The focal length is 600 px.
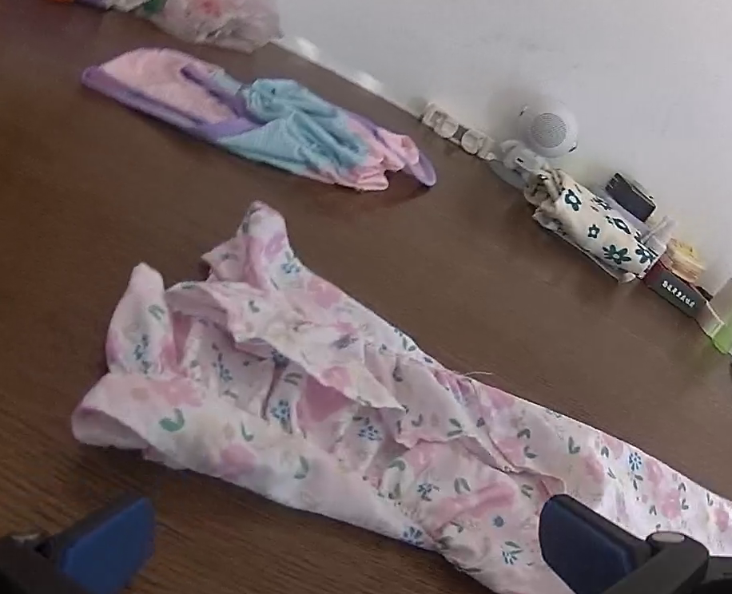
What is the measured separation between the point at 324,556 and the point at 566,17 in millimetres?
781

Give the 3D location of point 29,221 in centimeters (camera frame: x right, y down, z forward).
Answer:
(-15.3, -3.8, 24.1)

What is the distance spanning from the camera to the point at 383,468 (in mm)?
214

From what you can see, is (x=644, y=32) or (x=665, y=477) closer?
(x=665, y=477)

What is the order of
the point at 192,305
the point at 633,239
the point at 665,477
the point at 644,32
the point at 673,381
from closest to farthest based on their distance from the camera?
the point at 192,305
the point at 665,477
the point at 673,381
the point at 633,239
the point at 644,32

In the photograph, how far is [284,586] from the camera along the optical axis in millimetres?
170

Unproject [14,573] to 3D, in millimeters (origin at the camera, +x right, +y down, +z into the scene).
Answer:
(-51, 39, 68)

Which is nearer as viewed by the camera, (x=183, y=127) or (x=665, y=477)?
(x=665, y=477)

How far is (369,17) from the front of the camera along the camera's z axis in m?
0.77

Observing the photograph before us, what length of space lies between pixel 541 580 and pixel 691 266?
0.75 meters

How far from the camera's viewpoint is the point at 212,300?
0.726 ft

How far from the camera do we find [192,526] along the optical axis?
0.17 metres

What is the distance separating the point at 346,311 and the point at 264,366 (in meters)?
0.08

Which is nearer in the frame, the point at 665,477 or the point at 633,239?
the point at 665,477

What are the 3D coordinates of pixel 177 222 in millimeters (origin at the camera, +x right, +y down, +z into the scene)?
(-98, -40, 300)

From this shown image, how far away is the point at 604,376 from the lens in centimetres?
43.1

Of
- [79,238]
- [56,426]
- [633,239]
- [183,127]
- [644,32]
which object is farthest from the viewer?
[644,32]

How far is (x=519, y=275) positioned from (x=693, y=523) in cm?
26.4

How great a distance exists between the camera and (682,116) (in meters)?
0.76

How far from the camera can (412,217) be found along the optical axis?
1.561 feet

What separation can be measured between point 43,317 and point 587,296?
50.3 centimetres

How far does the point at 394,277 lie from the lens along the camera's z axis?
0.38 meters

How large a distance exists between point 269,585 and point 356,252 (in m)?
0.24
